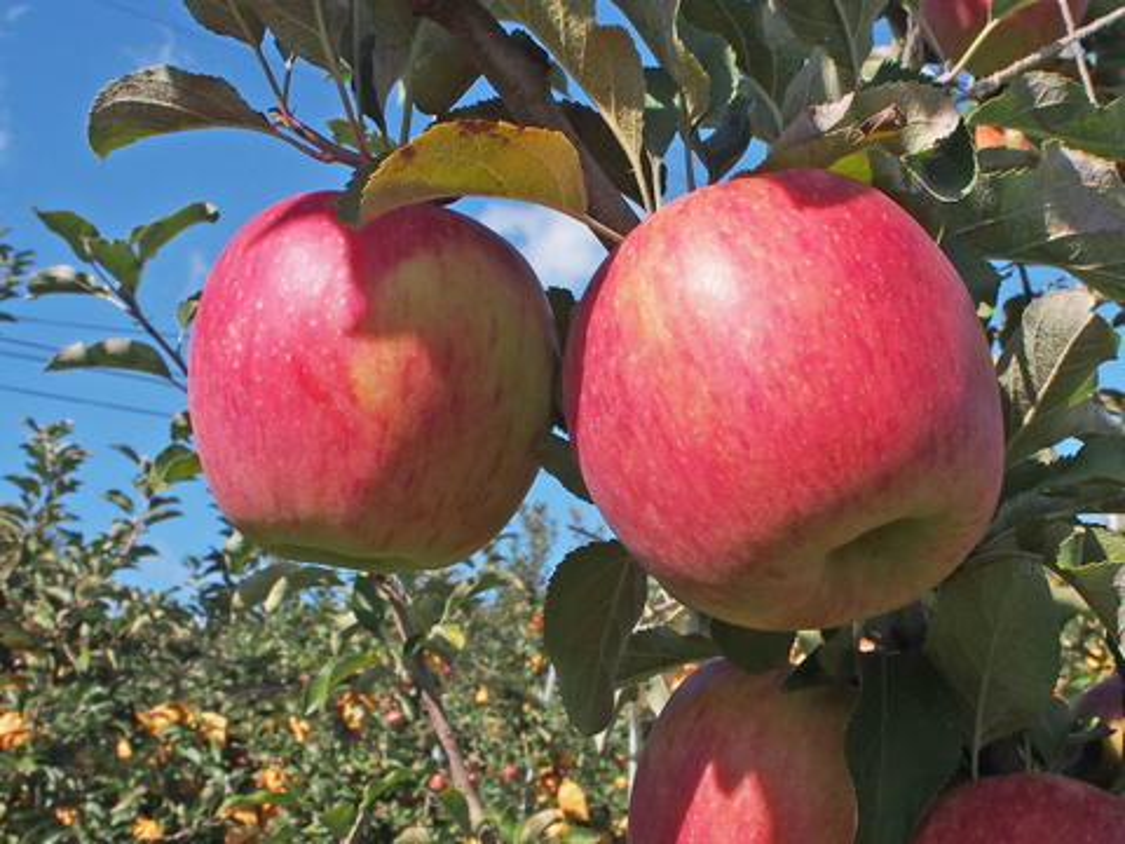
lens-to-twig at x=315, y=139 distance (cm): 37
lens-to-small apple at x=783, y=404 distance (cm): 28
lens-to-point at x=795, y=298 distance (cm): 28
